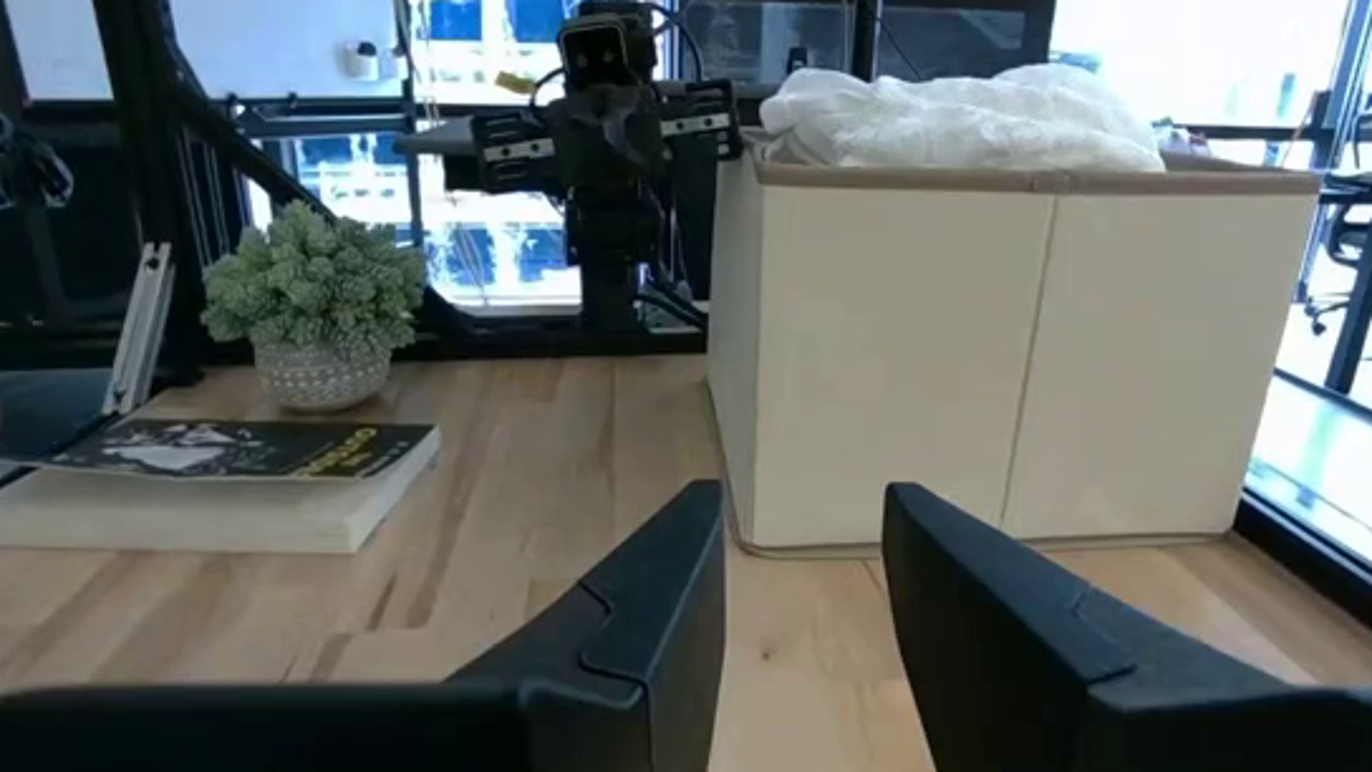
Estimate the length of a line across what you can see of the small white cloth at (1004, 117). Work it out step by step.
Physical size ≈ 21.0 cm
Edge pixels: (762, 117), (1138, 117)
Size in pixels = 1138 - 762 = 376 px
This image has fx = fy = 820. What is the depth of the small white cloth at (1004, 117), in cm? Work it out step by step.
Distance from the camera = focal length * physical size / size in pixels = 820 * 21.0 / 376 = 45.8 cm
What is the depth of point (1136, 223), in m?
0.427
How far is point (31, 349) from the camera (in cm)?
72.0
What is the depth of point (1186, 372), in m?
0.454
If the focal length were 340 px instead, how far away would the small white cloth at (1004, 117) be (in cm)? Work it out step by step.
Distance from the camera = focal length * physical size / size in pixels = 340 * 21.0 / 376 = 19.0 cm
